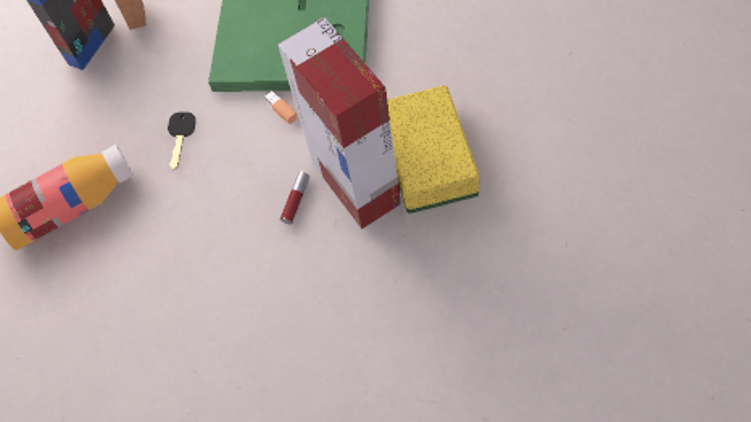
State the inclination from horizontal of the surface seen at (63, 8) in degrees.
90°
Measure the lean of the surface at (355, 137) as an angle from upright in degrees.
0°
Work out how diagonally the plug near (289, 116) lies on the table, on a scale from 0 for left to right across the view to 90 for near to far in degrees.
48°
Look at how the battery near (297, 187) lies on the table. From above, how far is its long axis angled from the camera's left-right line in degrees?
73°
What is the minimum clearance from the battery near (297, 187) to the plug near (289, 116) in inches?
2.0 inches
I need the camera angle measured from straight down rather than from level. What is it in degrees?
27°
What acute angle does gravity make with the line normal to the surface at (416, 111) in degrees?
0°
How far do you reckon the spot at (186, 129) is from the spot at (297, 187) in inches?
4.8 inches
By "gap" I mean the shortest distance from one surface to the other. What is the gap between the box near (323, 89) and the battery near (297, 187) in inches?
0.3 inches
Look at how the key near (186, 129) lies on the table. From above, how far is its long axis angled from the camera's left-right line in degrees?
87°
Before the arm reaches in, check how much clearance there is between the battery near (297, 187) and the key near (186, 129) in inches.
4.1 inches
